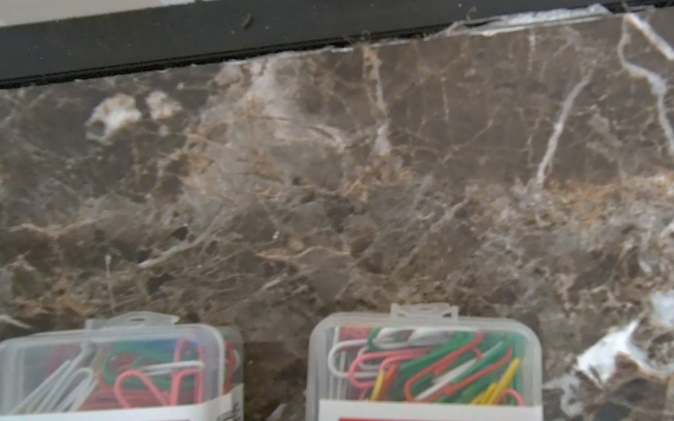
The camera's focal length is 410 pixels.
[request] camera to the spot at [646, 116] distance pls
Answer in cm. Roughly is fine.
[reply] about 11 centimeters
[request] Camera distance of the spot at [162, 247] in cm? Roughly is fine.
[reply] about 13 centimeters
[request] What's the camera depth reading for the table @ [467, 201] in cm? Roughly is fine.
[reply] about 11 centimeters
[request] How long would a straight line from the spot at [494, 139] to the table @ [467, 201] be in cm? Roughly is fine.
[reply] about 2 centimeters
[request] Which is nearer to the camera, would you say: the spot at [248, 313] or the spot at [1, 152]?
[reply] the spot at [248, 313]
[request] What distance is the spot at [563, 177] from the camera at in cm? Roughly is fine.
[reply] about 11 centimeters
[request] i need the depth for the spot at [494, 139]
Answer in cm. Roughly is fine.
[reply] about 12 centimeters
